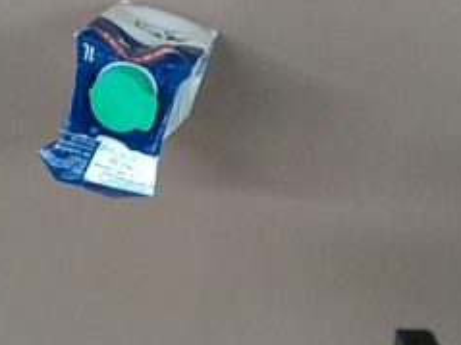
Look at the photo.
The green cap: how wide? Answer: Around 3.3 centimeters, I'd say.
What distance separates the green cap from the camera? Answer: Around 36.1 centimeters.
